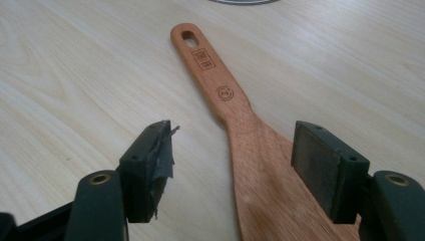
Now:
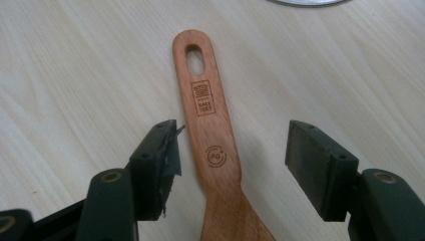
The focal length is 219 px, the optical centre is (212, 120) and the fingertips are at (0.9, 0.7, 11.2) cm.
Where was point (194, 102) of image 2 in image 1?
[197, 63]
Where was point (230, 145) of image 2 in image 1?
[233, 84]
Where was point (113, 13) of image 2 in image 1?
[119, 27]
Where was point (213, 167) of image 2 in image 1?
[224, 100]
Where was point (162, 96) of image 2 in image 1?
[170, 70]
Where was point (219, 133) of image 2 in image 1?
[222, 77]
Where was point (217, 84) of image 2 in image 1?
[211, 50]
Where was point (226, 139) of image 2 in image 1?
[229, 81]
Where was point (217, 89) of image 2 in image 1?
[212, 53]
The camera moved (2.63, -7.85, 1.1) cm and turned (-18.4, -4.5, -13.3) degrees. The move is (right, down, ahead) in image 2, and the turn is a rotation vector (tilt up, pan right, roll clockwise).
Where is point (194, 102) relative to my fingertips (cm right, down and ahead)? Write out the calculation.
In image 1: (197, 63)
Lens distortion: small
With the camera's turn undone = (197, 63) rotated by (18.4, 4.5, 13.3) degrees = (238, -22)
Shift in y = -22 − 102 = -124 px
Pixels from centre = -22 − 120 = -142 px
Depth = (focal length × move down − pixels from centre × move ahead) / shift = (219 × (-7.85) − (-142) × 1.1) / (-124) = (-1719.15 − (-156.2)) / (-124) = -1562.95 / (-124) = 12.6 cm
Right of the camera = (x − centre x) × depth / focal length = (194 − 212) × 12.6 / 219 = -1.0 cm
Down from the camera = (y − centre y) × depth / focal length = (102 − 120) × 12.6 / 219 = -1.0 cm
From the fingertips = (right, down, depth) − fingertips = (-1.0, -1.0, 12.6) − (0.9, 0.7, 11.2) = (-1.9, -1.7, 1.4) cm
Between the fingers? no
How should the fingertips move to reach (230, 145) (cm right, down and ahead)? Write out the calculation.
In image 1: (233, 84)
Lens distortion: small
With the camera's turn undone = (233, 84) rotated by (18.4, 4.5, 13.3) degrees = (271, 14)
Shift in y = 14 − 145 = -131 px
Pixels from centre = 14 − 120 = -106 px
Depth = (focal length × move down − pixels from centre × move ahead) / shift = (219 × (-7.85) − (-106) × 1.1) / (-131) = (-1719.15 − (-116.6)) / (-131) = -1602.55 / (-131) = 12.2 cm
Right of the camera = (x − centre x) × depth / focal length = (230 − 212) × 12.2 / 219 = 1.0 cm
Down from the camera = (y − centre y) × depth / focal length = (145 − 120) × 12.2 / 219 = 1.4 cm
From the fingertips = (right, down, depth) − fingertips = (1.0, 1.4, 12.2) − (0.9, 0.7, 11.2) = (0.1, 0.7, 1.0) cm
Between the fingers? maybe
